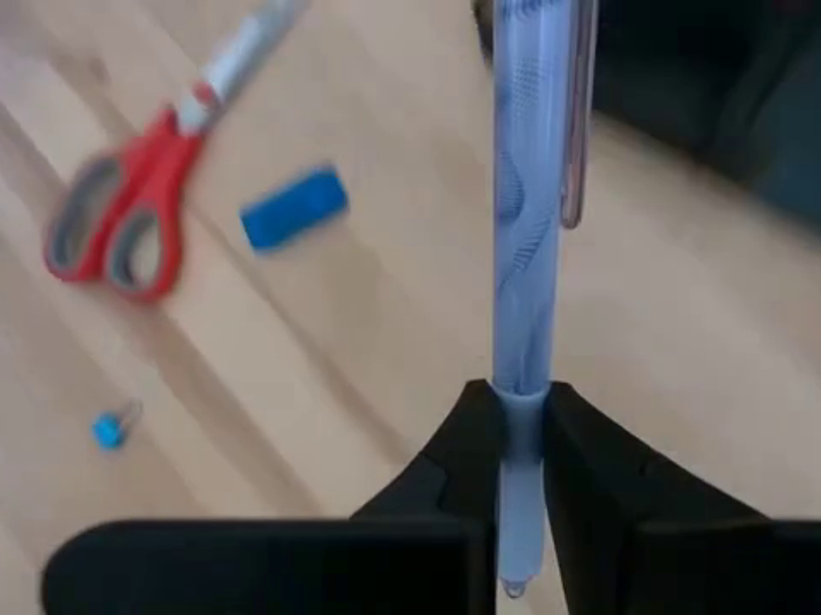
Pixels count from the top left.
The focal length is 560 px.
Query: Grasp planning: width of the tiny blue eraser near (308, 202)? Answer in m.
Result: Looks like 0.022 meters.
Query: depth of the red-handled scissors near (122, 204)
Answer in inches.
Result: Approximately 10.5 inches.
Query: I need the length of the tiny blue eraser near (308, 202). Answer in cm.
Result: I'd say 5.0 centimeters.
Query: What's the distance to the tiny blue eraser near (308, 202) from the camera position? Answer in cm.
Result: I'd estimate 25.7 centimeters.
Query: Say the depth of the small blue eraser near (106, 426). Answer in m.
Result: That's 0.266 meters.
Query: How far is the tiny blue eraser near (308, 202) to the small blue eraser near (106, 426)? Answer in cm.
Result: The distance is about 14.5 centimeters.
